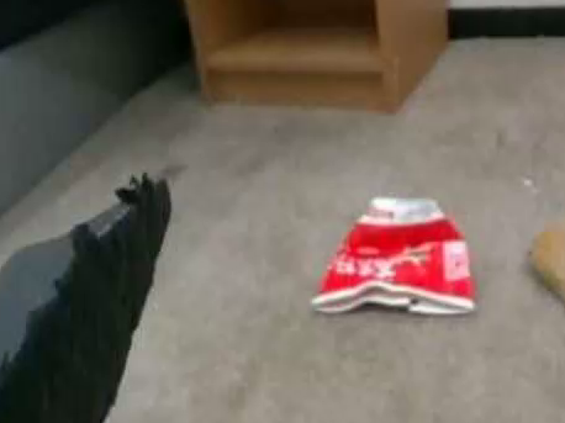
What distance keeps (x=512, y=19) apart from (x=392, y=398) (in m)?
0.84

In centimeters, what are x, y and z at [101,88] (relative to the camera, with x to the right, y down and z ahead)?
(-34.5, -18.1, 122.5)

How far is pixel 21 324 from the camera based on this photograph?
3.43 inches

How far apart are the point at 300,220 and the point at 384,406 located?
309 mm

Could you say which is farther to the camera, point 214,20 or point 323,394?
point 214,20

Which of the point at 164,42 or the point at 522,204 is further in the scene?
the point at 164,42

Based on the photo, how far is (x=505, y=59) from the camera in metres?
1.08

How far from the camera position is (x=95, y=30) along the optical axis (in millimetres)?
1196

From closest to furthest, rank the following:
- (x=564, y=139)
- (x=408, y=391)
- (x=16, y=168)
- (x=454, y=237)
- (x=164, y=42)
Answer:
1. (x=408, y=391)
2. (x=454, y=237)
3. (x=564, y=139)
4. (x=16, y=168)
5. (x=164, y=42)

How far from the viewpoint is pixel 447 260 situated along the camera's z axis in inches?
24.18

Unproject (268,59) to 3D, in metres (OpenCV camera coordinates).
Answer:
(-0.022, -0.210, 1.119)

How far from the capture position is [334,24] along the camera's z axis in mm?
1212

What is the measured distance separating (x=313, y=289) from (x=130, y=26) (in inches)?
32.06

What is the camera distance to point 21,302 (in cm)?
9.1

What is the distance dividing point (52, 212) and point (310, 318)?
504 millimetres

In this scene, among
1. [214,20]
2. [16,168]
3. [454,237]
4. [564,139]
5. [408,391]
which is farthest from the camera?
[214,20]

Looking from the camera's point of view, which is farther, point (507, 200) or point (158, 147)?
point (158, 147)

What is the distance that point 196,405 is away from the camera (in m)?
0.58

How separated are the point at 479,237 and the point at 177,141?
0.60m

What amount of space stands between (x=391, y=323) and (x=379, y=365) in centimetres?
5.1

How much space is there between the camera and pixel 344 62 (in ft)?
3.35

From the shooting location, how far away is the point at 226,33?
122.7 cm

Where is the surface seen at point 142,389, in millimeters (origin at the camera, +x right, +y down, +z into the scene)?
(-135, 132, 619)
